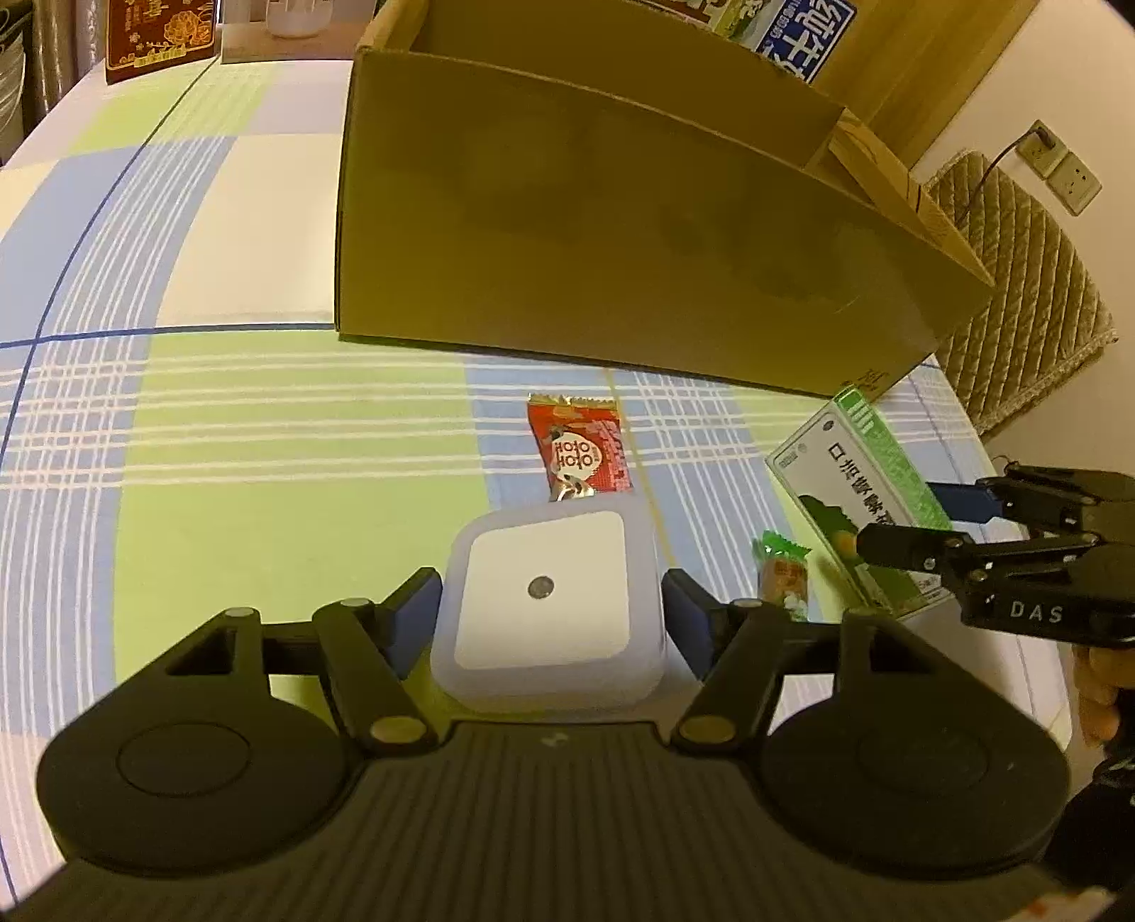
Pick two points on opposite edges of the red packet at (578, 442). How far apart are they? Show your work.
Real size ~ 3.5 cm
Edge pixels: (539, 450), (620, 435)
Size in pixels = sqrt((620 - 539)**2 + (450 - 435)**2) = 82 px
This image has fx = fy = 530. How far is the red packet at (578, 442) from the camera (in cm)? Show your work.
Distance = focal length * real size / size in pixels = 530 * 3.5 / 82 = 22.6 cm
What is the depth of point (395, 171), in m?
0.15
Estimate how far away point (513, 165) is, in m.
0.15
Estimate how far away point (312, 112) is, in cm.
29.3
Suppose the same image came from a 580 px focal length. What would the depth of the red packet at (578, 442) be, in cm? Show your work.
Distance = focal length * real size / size in pixels = 580 * 3.5 / 82 = 24.8 cm
